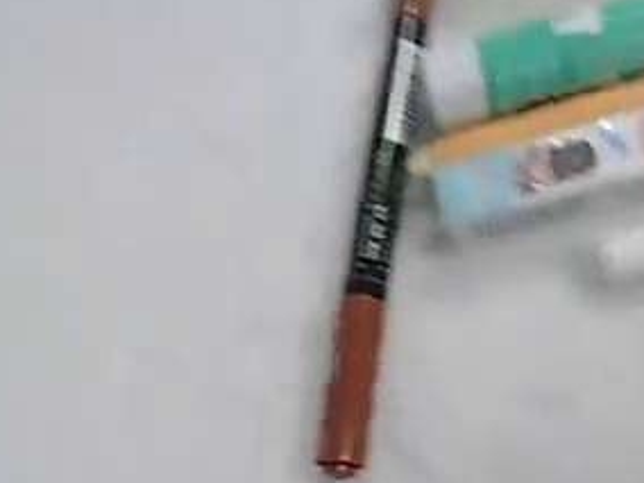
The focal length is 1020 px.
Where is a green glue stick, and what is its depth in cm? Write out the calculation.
Position in the image: (611, 41)
Edge pixels: (592, 8), (611, 80)
Size in pixels = sqrt((611 - 592)^2 + (80 - 8)^2) = 74 px
Actual size ≈ 1.8 cm
Depth = focal length * actual size / size in pixels = 1020 * 1.8 / 74 = 24.8 cm
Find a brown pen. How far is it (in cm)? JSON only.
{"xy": [379, 212], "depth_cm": 25.8}
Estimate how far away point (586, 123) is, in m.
0.245
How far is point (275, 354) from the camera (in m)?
0.259
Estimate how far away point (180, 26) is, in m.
0.301
